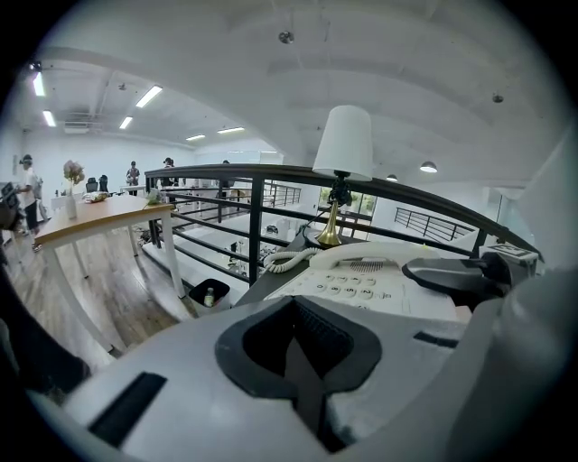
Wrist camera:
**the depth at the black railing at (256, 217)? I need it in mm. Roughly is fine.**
765

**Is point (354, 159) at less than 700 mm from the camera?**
Yep.

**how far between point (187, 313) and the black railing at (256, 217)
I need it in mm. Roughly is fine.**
945

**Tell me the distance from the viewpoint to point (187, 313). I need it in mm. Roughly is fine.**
809

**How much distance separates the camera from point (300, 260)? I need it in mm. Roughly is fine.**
273

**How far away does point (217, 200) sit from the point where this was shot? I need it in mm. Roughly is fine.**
823

